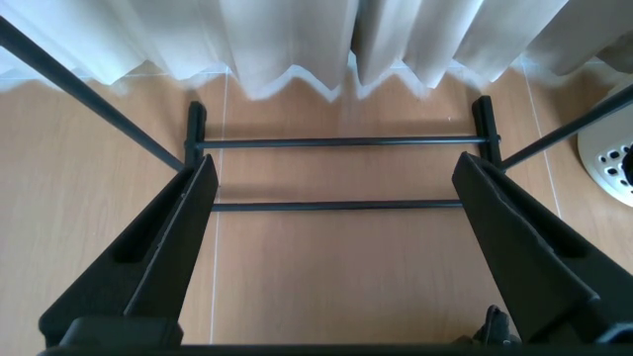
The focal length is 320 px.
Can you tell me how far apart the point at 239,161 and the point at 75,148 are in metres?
0.443

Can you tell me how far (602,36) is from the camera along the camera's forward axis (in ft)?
2.341

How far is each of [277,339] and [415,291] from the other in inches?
12.73

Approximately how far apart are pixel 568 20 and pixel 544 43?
7.6 cm

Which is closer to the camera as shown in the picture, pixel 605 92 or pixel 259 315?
pixel 259 315

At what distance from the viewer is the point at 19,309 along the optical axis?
71.6cm

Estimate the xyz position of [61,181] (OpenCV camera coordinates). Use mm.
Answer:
(-643, 9, 813)

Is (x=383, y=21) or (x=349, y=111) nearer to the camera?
(x=383, y=21)

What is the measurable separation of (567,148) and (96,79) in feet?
4.072

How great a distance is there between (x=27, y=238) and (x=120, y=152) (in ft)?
0.947

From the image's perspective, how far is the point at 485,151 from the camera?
0.799m

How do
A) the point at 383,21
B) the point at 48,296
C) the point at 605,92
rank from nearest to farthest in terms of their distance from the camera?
the point at 383,21
the point at 48,296
the point at 605,92

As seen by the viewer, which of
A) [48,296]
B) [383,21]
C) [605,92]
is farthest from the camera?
[605,92]

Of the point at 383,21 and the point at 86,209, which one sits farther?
the point at 86,209

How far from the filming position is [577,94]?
86.6cm

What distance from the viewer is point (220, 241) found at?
760 mm

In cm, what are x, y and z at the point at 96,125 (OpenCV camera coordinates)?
(-58.8, -14.2, 86.3)

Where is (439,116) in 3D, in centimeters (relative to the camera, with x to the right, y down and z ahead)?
(33.1, -16.3, 85.2)

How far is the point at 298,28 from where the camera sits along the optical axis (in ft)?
2.372

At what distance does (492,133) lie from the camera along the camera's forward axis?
2.621 feet

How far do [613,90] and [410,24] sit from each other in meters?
0.620

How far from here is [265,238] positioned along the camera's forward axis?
76.1 cm

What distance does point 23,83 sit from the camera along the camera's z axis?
906 mm
